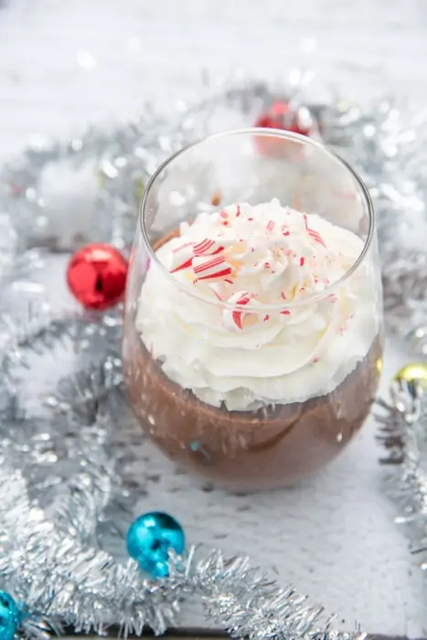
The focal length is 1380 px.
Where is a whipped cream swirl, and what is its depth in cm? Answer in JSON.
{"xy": [259, 306], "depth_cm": 45.4}
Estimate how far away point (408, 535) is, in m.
0.53
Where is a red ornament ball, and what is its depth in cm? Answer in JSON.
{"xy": [97, 275], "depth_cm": 58.1}
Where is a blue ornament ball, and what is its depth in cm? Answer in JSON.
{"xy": [154, 541], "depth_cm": 50.8}
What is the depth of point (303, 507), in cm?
53.6
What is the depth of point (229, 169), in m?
0.57
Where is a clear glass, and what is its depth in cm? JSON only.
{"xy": [221, 359], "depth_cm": 47.0}
